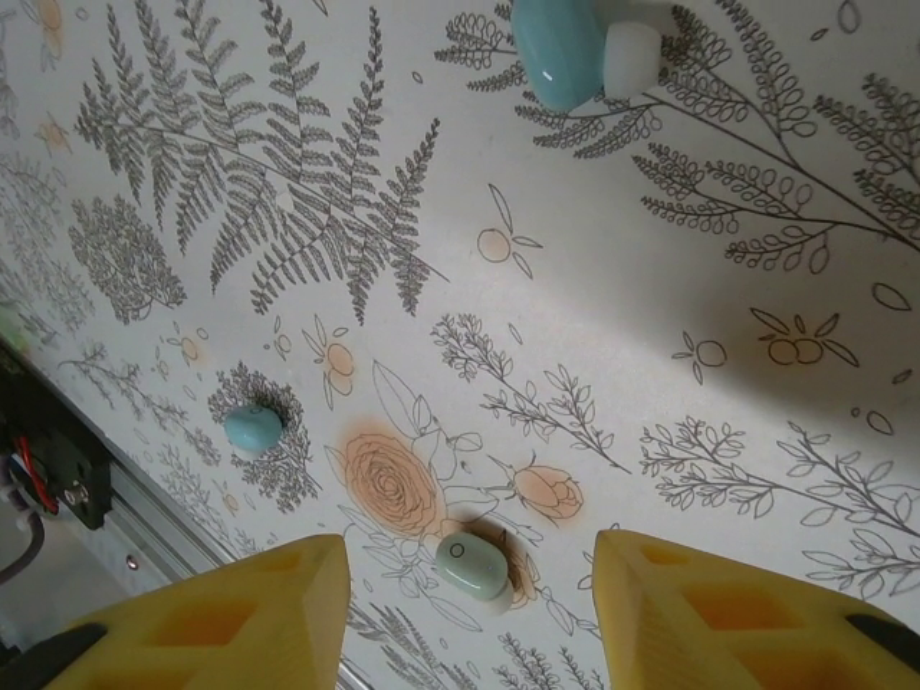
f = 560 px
Compute the up-down displacement of the pale earbud located at [473, 565] from the gripper's pointing axis in the tool frame. In inches, please.
=> 2.0 inches down
What's the distance between the gripper's fingertips and the teal earbud located at [255, 426] (inches)?
=> 4.8 inches
gap between jaw tips and the rail located at [151, 519] (inches)?
=> 10.8 inches
how far do the fingers have to go forward to get to the pale earbud located at [473, 565]
In inches, please.
=> 1.8 inches
